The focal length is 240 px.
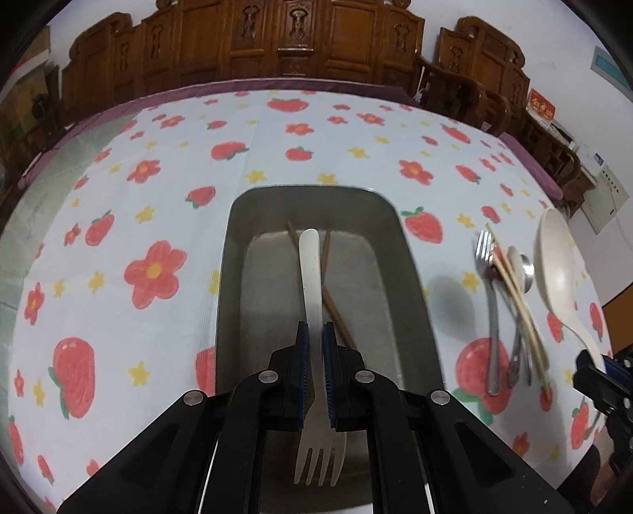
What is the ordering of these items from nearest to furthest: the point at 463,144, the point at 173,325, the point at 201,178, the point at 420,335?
the point at 420,335, the point at 173,325, the point at 201,178, the point at 463,144

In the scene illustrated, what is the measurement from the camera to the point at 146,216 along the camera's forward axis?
0.717 feet

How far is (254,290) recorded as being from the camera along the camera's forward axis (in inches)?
7.33

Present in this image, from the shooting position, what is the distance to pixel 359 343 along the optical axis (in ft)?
0.570

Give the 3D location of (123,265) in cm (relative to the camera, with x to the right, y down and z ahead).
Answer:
(-19.0, -0.4, 18.5)

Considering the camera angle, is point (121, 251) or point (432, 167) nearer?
point (121, 251)

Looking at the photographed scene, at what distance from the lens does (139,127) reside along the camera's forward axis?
34.2 cm

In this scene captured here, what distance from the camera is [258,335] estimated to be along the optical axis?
0.552 feet

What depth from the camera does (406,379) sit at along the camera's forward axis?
158 millimetres

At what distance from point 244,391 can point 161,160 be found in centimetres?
34.6

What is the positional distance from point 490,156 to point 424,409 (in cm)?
59.2

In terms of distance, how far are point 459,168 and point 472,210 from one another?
0.113m

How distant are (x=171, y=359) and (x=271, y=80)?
107.7 centimetres

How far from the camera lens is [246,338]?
0.546 ft

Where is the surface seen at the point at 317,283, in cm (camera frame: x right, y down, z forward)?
(0.1, 0.9, 15.5)

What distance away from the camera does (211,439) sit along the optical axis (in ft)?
0.198

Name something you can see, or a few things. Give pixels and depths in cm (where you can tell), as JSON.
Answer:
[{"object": "counter", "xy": [118, 197], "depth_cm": 23.2}, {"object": "grey metal tray", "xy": [233, 253], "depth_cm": 16.5}, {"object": "white plastic fork", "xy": [314, 324]}, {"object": "white ladle", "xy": [558, 261]}]
